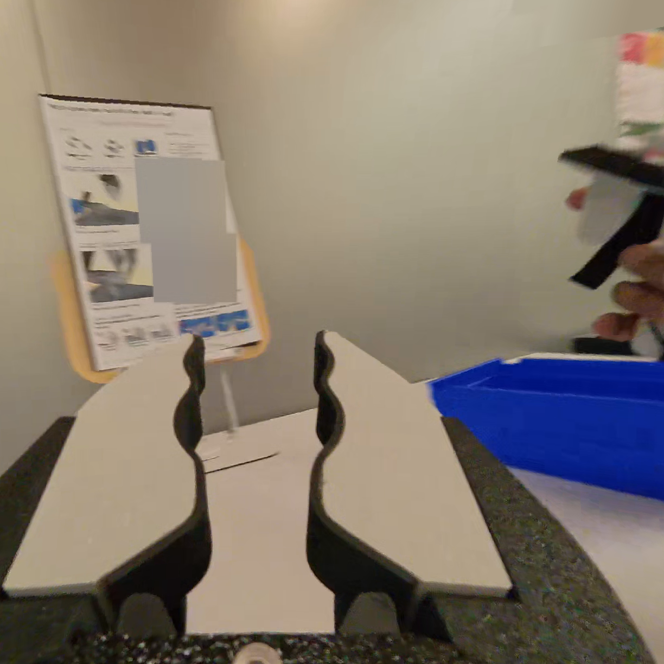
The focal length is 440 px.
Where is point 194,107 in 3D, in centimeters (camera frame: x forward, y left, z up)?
(77.8, 24.5, 38.7)

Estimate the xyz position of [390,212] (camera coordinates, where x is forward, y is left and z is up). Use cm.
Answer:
(104.2, -12.0, 25.8)

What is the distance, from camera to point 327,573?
71 mm

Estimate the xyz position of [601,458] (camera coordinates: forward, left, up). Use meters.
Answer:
(0.488, -0.271, -0.135)

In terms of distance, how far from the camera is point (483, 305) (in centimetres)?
121.4

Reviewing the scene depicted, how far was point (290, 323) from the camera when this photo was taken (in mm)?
902

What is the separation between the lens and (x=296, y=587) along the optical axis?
33.9cm

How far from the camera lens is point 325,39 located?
0.94 m

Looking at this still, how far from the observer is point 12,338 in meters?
0.62

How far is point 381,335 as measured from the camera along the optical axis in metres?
1.03

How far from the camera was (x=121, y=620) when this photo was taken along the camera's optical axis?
0.173 ft

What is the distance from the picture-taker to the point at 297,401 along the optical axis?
0.91 meters

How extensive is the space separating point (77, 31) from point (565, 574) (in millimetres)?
906

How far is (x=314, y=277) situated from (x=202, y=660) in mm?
899

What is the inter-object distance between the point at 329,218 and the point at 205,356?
421 mm
